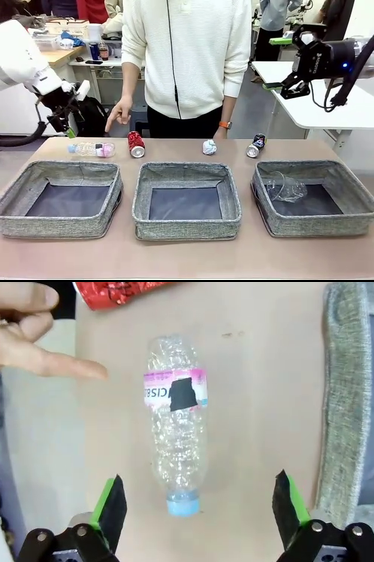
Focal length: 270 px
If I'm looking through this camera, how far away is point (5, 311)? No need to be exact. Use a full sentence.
As far as I can tell, point (5, 311) is 171 mm from the camera.
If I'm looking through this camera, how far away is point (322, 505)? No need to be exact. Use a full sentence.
As far as I can tell, point (322, 505) is 245 mm from the camera.
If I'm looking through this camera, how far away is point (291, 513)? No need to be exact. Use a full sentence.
As far as I can tell, point (291, 513) is 111 mm from the camera.
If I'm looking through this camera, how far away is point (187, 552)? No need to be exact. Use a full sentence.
As far as I can tell, point (187, 552) is 310 mm from the camera.
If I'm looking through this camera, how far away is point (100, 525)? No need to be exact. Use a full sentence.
As far as I can tell, point (100, 525) is 101 mm from the camera.
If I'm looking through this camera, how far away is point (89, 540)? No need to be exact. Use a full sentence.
As far as I can tell, point (89, 540) is 89 mm from the camera.
